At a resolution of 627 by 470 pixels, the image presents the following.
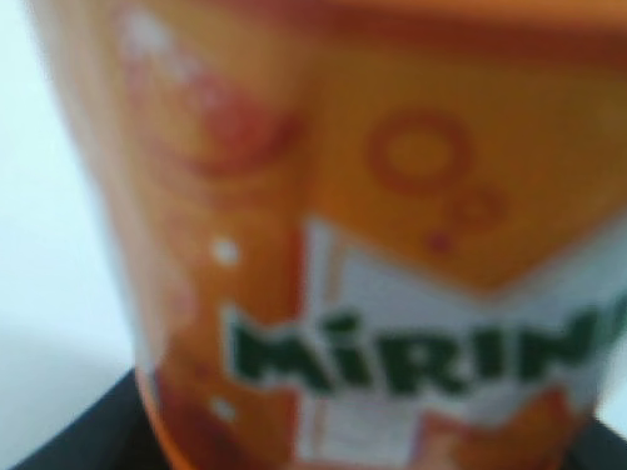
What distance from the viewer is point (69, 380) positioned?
17.8 centimetres

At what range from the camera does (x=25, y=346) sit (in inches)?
7.24

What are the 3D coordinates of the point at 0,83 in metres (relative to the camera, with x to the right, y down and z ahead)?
(-0.133, -0.065, 0.261)

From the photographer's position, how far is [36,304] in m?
0.19

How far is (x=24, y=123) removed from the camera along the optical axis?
0.807ft

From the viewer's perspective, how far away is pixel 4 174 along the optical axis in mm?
227

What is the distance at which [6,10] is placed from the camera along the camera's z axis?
297mm

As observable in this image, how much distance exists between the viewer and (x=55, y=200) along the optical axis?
0.22 m

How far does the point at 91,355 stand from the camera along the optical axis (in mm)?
183

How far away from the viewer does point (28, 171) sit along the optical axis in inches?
9.01

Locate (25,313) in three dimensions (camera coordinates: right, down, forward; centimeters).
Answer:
(-8.8, 2.4, 19.1)

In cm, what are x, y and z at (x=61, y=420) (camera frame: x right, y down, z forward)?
(-6.8, 5.0, 17.1)
